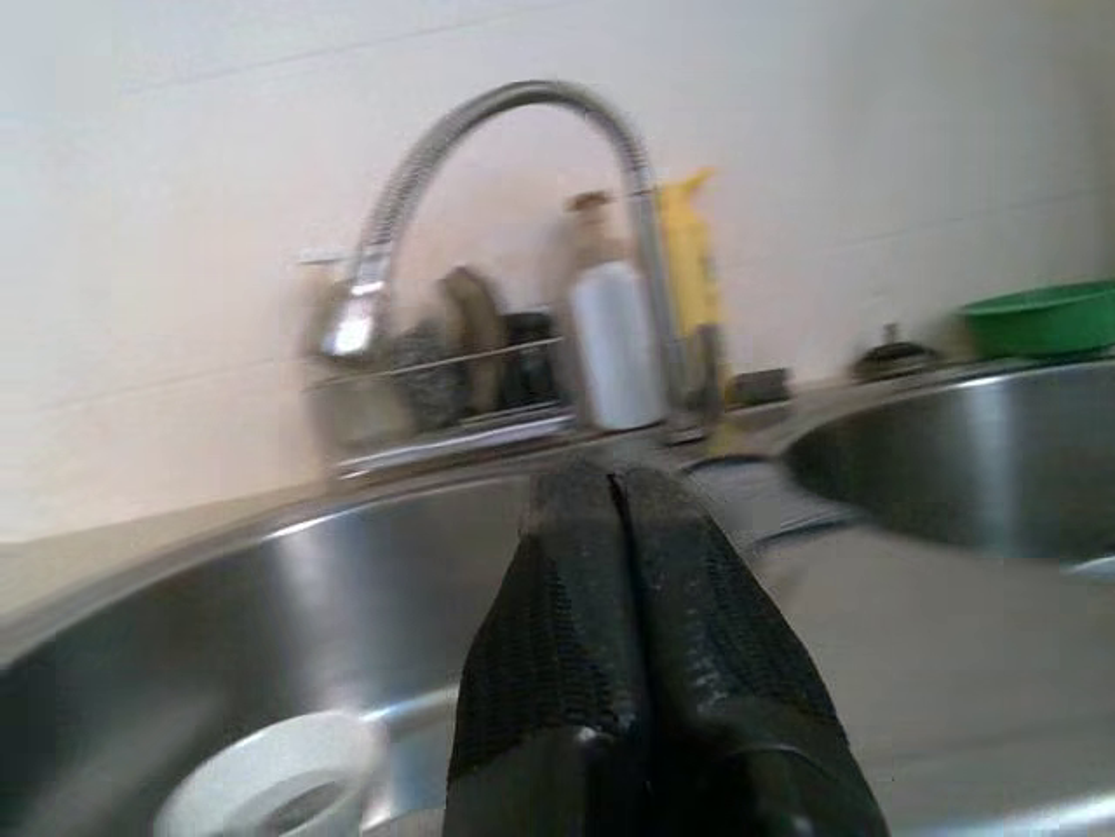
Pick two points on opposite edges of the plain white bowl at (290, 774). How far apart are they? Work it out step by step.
Actual size ~ 11.8 cm
Opposite edges: (190, 774), (385, 774)
Apparent size = 385 - 190 = 195 px
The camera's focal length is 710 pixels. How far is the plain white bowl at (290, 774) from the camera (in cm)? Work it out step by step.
Depth = focal length * actual size / apparent size = 710 * 11.8 / 195 = 43.0 cm
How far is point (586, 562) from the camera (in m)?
0.069
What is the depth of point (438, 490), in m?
0.538
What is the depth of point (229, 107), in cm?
59.1
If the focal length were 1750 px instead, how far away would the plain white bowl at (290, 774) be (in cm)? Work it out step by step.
Depth = focal length * actual size / apparent size = 1750 * 11.8 / 195 = 105.9 cm
